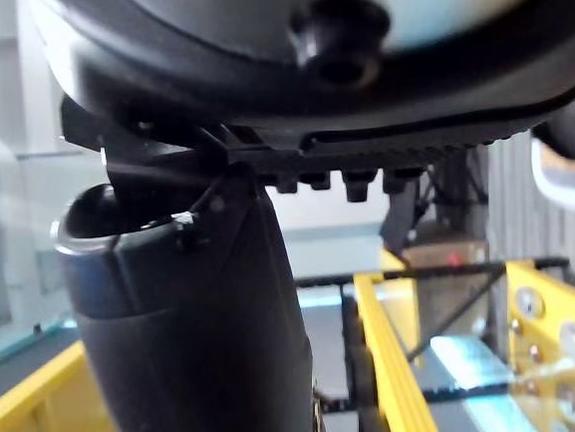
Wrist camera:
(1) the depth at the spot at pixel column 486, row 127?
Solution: 6.3cm
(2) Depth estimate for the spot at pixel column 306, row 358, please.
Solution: 8.3cm
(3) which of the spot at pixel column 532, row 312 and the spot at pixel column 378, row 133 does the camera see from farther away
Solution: The spot at pixel column 532, row 312
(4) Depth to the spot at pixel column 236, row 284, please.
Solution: 6.2cm
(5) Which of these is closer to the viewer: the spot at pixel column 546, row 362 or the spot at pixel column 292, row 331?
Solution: The spot at pixel column 292, row 331
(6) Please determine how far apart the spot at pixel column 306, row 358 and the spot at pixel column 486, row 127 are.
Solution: 7.3cm
